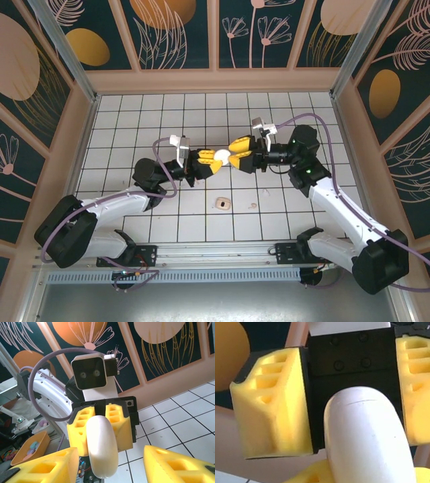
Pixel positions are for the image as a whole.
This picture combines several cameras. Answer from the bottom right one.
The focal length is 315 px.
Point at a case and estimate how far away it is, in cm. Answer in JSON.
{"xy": [371, 471], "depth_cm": 6.8}
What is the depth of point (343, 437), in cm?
7.5
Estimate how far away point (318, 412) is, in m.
0.188
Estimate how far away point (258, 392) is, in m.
0.125
